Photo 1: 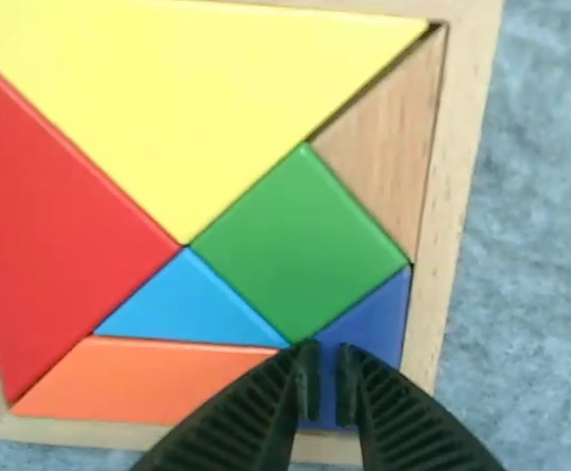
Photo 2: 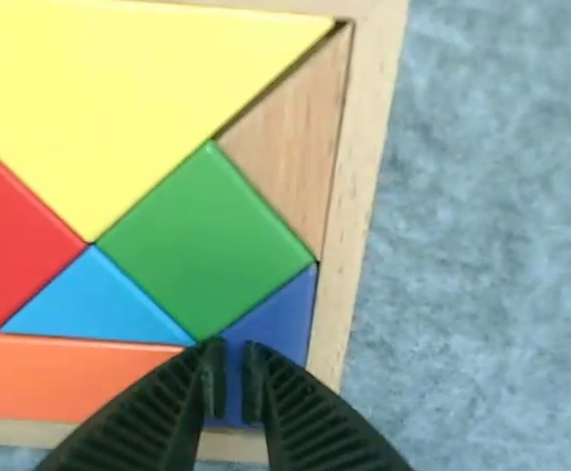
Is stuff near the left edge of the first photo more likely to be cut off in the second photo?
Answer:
yes
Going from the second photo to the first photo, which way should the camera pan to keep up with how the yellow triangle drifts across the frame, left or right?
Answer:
right
